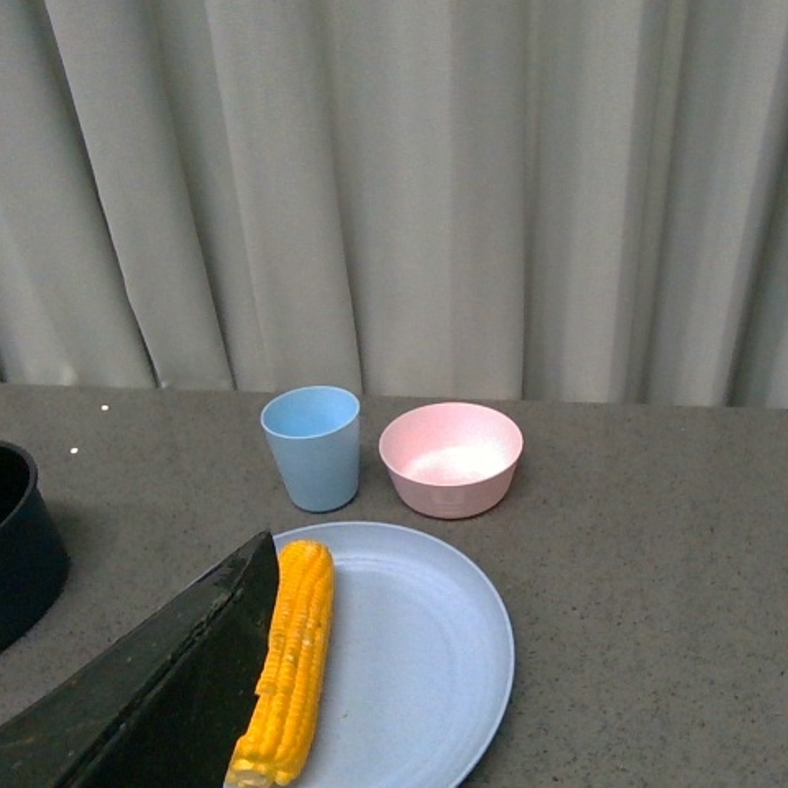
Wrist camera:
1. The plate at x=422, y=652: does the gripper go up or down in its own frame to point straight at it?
Down
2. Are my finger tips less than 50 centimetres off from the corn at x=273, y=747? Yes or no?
Yes
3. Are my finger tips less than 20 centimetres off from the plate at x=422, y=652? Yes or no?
No
